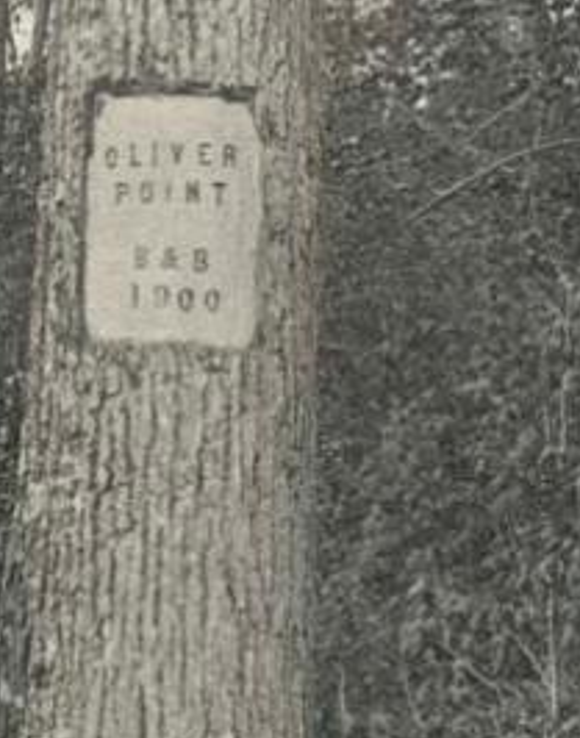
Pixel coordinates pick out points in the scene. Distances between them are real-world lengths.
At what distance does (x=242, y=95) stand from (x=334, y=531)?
4.68 meters

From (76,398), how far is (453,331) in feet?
17.2

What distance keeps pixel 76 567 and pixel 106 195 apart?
2.64 ft

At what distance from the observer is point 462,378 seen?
8775 mm

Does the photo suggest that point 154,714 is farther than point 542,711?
No

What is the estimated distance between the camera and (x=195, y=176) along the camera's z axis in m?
4.08

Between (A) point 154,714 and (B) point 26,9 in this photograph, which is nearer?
(A) point 154,714

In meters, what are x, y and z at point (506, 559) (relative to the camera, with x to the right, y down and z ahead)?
(0.88, 0.78, 7.84)

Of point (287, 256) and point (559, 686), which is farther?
point (559, 686)

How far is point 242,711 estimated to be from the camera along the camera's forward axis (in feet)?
13.4

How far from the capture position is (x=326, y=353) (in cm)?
958

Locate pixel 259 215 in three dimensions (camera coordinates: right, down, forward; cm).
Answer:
(-7, -33, 413)

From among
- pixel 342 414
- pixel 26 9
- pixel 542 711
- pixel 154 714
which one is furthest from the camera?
pixel 26 9

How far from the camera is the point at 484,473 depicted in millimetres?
8190

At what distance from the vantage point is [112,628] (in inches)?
159

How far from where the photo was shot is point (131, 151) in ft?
13.4

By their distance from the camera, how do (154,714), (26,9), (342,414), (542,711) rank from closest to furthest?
(154,714) → (542,711) → (342,414) → (26,9)

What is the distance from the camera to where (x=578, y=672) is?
24.2ft

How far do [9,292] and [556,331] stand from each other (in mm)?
2747

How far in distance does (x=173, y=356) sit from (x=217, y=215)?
32 centimetres

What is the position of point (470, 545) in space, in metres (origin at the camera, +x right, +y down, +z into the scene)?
(0.76, 0.75, 8.07)

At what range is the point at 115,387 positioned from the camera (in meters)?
4.05

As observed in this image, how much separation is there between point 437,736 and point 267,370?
3.36m
